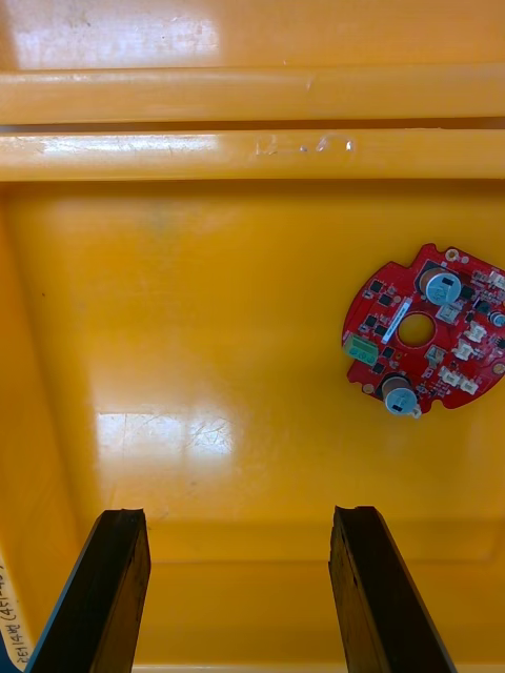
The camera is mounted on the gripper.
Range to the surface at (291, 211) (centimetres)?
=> 20.5 centimetres
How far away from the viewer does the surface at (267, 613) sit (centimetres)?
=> 27.5 centimetres
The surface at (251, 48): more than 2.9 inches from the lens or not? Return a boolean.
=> true
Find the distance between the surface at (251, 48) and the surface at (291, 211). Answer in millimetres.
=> 72 millimetres
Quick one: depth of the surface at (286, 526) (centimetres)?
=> 28.8 centimetres
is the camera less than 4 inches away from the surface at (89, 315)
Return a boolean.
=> false
